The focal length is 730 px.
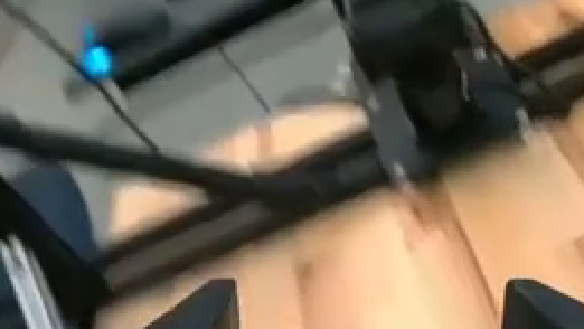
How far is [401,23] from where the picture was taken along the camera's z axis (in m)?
0.532

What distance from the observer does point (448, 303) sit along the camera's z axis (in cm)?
50.2

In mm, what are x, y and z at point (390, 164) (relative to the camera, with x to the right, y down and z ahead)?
(82, 0, 604)

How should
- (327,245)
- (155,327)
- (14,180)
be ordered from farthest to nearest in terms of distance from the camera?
(14,180) → (327,245) → (155,327)

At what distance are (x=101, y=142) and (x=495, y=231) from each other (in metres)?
0.313

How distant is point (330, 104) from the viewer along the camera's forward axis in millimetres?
756

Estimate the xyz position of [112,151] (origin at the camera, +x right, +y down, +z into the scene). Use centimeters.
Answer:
(-14.2, -1.0, 58.2)

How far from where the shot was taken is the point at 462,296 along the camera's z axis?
501 millimetres

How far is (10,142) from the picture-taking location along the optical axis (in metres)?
0.562

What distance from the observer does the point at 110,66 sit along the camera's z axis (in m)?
0.927

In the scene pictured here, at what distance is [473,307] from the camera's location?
48.9 cm

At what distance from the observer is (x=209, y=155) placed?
792 millimetres

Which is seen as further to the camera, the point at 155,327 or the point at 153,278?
the point at 153,278

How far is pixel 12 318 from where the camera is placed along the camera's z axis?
0.704m

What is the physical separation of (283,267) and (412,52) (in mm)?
205

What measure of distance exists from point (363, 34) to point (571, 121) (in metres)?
0.187

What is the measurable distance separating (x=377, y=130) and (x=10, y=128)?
0.301 metres

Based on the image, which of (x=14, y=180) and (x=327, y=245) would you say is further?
(x=14, y=180)

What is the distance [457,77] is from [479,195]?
0.325 ft

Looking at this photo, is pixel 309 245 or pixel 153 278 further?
pixel 153 278

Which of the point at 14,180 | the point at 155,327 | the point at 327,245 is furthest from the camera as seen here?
the point at 14,180

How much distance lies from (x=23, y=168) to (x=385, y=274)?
1.173ft

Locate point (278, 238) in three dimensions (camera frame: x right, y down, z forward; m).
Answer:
(-0.011, 0.065, 0.637)
